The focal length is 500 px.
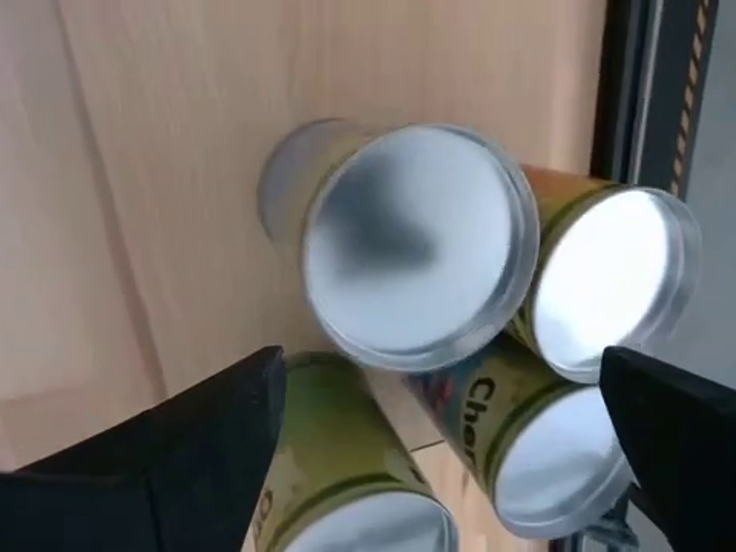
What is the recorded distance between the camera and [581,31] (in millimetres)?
276

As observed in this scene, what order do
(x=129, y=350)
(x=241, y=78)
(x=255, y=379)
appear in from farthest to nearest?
(x=129, y=350), (x=241, y=78), (x=255, y=379)

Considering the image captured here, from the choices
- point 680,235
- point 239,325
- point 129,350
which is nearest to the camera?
point 680,235

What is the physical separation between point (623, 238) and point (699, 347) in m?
1.910

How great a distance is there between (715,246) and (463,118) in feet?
5.601

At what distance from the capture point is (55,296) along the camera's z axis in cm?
25.2

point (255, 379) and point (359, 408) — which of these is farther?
point (359, 408)

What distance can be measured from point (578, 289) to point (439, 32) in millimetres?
132

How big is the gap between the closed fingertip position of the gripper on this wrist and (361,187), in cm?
5.8

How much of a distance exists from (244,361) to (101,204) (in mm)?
185

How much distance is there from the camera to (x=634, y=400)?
0.296 feet

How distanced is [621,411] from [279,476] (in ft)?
0.438

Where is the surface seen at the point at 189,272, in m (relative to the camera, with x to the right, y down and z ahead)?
(-0.077, -0.002, 0.222)

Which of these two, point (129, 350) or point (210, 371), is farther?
point (129, 350)

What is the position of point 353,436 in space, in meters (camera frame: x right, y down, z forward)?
(-0.006, 0.064, 0.199)

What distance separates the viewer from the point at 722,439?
68 mm

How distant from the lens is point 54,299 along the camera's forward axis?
0.252 m

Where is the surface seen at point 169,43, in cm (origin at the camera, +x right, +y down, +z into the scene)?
(-7.5, -8.8, 19.3)

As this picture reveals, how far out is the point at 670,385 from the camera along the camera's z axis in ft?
0.263

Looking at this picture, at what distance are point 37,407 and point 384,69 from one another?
242 mm

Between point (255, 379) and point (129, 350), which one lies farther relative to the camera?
point (129, 350)

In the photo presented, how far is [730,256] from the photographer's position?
1.594 metres

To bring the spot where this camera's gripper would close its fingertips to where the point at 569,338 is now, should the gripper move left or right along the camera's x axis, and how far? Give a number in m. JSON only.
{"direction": "right", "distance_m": 0.055}

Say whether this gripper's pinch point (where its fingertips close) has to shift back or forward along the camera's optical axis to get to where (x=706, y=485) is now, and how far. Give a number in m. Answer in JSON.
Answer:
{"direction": "back", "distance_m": 0.036}

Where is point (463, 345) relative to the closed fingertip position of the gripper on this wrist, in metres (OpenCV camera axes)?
(0.013, 0.004, 0.056)

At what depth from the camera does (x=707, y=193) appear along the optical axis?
1.435m

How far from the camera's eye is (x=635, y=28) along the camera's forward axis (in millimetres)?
276
